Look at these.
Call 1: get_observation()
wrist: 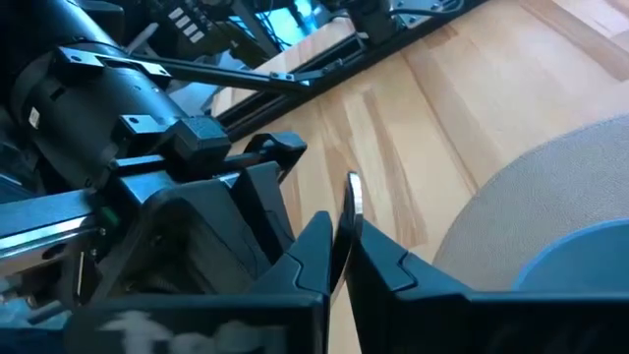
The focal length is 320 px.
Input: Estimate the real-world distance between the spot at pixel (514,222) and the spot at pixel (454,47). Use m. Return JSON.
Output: {"estimate_m": 0.229}
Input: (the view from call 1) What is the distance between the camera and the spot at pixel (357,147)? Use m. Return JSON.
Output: {"estimate_m": 0.377}
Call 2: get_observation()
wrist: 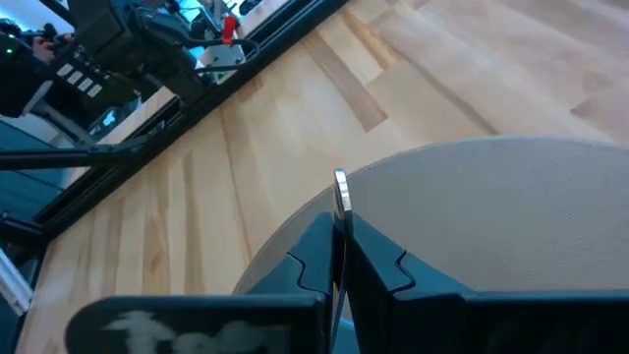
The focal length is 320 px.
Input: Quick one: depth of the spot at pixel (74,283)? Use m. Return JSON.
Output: {"estimate_m": 0.410}
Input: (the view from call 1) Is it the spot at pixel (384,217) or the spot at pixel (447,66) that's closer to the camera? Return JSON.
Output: {"estimate": "spot at pixel (384,217)"}
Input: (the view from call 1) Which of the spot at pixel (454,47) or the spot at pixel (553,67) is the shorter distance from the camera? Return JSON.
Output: {"estimate": "spot at pixel (553,67)"}
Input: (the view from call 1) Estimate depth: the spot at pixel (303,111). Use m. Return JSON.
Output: {"estimate_m": 0.464}
